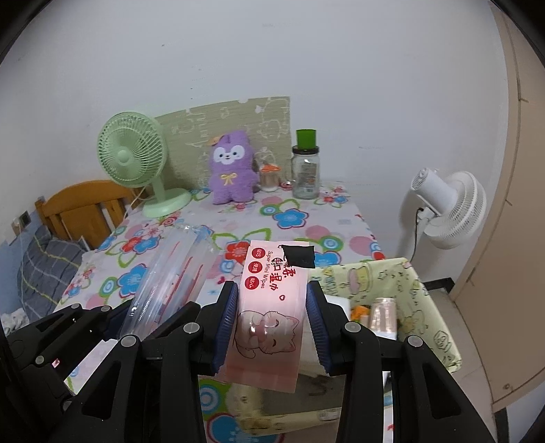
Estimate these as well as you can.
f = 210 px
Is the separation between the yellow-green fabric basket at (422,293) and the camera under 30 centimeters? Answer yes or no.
yes
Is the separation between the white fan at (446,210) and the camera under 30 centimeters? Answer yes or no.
no
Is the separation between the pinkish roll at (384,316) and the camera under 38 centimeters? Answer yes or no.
yes
